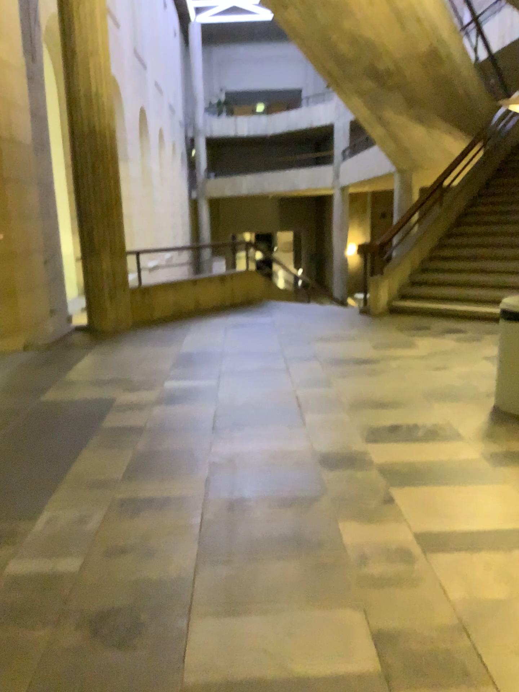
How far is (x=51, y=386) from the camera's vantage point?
474cm

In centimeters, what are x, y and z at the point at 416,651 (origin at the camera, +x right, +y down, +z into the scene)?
(49, 98, 180)

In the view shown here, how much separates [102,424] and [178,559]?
175cm

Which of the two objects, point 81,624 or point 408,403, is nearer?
point 81,624

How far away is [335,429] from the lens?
368cm

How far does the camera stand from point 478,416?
12.6 feet

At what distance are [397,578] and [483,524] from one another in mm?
590

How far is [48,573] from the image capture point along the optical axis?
2.25 m

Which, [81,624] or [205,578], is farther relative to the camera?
[205,578]

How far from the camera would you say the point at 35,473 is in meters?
3.16

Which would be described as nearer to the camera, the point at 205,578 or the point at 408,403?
the point at 205,578

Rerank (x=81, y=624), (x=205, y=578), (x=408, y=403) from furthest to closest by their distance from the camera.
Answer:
(x=408, y=403), (x=205, y=578), (x=81, y=624)

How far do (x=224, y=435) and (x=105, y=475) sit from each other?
2.69ft

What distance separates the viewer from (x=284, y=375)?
16.0 ft

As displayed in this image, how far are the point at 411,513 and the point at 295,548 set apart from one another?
1.98 ft

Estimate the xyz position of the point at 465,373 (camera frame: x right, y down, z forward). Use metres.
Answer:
(1.75, 0.29, 4.86)

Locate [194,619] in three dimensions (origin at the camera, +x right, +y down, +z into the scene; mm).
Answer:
(-219, 964, 1975)

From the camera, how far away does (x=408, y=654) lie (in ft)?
5.87

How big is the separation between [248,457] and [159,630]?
1440 mm

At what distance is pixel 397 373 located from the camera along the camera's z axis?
4926 mm

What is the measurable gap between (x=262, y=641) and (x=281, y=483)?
3.68 feet

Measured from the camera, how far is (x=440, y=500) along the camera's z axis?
2736 millimetres

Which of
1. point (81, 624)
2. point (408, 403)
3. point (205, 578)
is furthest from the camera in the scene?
point (408, 403)
